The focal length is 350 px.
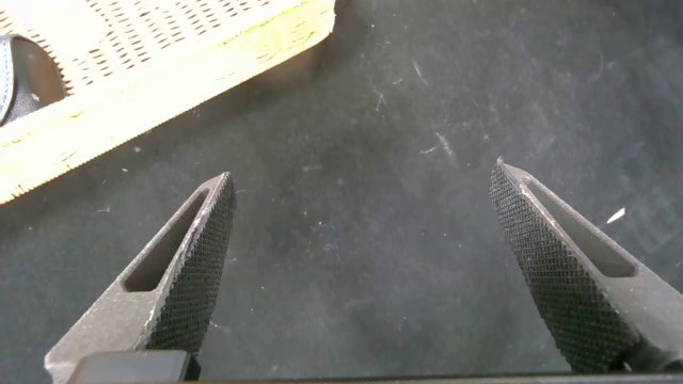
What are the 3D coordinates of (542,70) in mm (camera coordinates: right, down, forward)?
(194, -112, 319)

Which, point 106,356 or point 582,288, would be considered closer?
point 106,356

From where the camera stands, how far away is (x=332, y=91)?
0.283 meters

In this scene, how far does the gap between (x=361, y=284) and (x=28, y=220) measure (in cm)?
24.0

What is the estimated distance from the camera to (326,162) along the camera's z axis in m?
0.272

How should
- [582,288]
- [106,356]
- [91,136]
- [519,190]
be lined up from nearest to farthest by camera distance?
1. [106,356]
2. [582,288]
3. [519,190]
4. [91,136]

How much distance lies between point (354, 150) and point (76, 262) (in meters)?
0.216

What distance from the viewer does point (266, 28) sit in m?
0.230

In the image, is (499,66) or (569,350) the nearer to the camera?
(569,350)

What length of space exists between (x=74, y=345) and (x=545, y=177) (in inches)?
13.03

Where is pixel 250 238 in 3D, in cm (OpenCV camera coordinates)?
(-6.2, 3.5, 25.4)

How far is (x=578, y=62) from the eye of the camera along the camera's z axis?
12.92 inches

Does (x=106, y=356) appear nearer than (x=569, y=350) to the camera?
Yes

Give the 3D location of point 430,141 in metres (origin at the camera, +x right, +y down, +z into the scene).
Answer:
(0.080, -0.041, 0.287)

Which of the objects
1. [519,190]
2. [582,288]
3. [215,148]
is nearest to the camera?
[582,288]

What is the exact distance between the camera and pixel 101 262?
0.239 metres

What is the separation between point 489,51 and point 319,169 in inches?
7.64

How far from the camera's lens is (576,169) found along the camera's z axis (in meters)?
0.303

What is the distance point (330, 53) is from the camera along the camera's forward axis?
0.290 m

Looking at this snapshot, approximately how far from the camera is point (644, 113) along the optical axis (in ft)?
1.066

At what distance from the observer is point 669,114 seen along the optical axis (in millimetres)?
326

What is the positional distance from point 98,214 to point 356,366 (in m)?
0.214

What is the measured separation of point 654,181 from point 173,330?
15.98 inches
